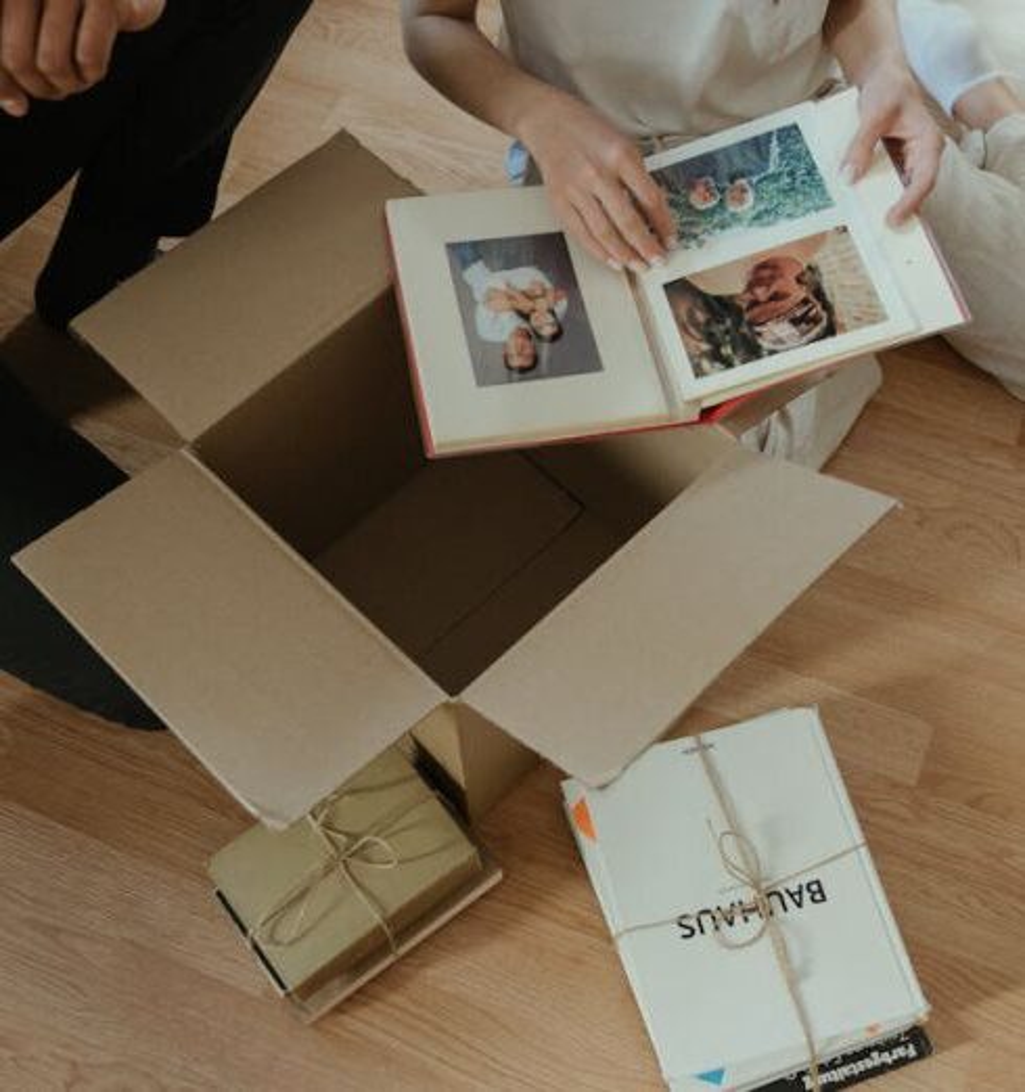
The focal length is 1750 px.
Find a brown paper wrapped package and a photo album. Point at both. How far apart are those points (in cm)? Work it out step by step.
Brown paper wrapped package: at (346, 877), depth ~ 144.3 cm
Photo album: at (676, 316), depth ~ 132.0 cm
Difference in the image plane ~ 51.7 cm
Depth difference = 144.3 - 132.0 = 12.3 cm
Distance = sqrt(difference in the image plane**2 + depth difference**2) = sqrt(51.7**2 + 12.3**2) = 53.1 cm
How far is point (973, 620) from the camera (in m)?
1.671
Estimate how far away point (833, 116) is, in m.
1.372
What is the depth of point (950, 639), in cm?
166.2
